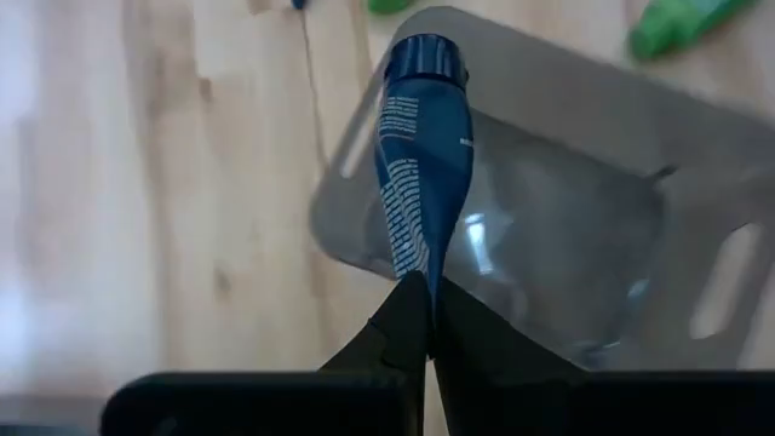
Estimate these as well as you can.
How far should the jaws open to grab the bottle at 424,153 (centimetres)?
2.8
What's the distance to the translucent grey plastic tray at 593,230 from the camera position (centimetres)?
24.9
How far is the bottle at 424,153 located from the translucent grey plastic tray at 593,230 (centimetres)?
18.4
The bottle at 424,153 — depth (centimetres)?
11.1
